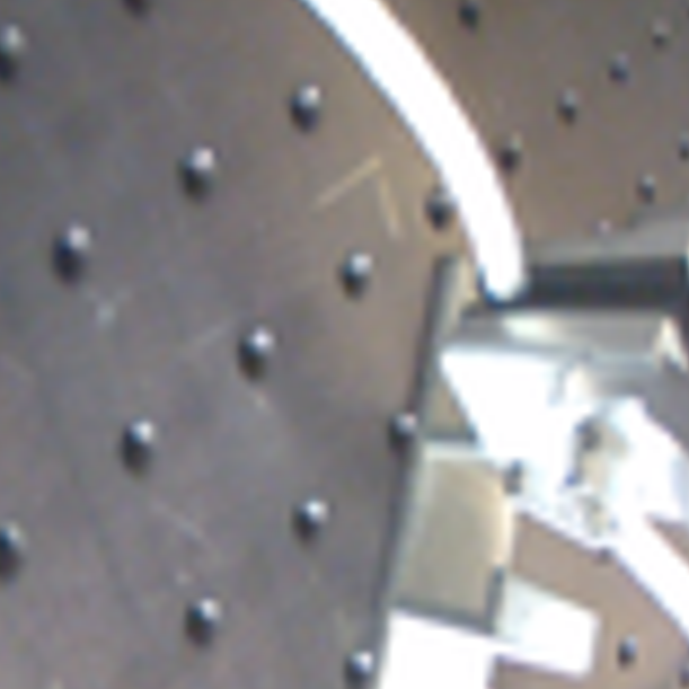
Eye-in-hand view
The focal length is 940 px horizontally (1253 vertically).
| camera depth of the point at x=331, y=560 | 16 cm |
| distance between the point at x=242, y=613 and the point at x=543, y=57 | 12 cm |
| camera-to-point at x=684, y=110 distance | 25 cm |
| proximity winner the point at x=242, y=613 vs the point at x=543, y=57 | The point at x=242, y=613 |
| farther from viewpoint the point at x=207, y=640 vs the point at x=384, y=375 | The point at x=384, y=375 |
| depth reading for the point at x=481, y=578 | 16 cm |
